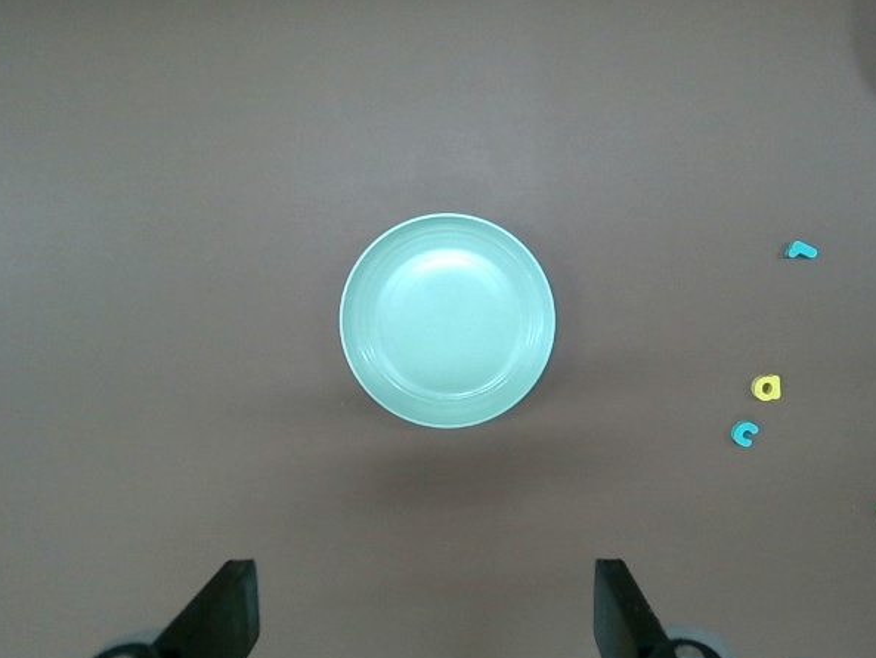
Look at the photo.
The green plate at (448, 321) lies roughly 39.2 cm from the fingertips.
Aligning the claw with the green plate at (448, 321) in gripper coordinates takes 0.5 cm left and 6.1 cm up.
